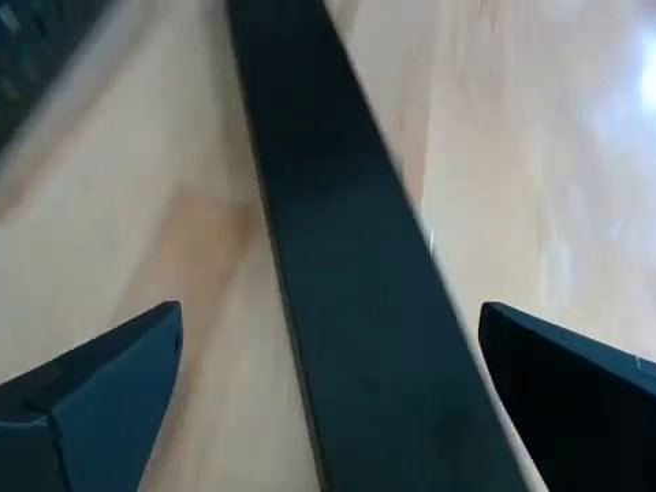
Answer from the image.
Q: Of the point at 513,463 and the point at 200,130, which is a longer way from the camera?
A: point at 200,130
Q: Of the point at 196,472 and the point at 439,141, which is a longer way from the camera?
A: point at 439,141
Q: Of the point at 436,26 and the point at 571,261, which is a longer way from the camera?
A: point at 436,26
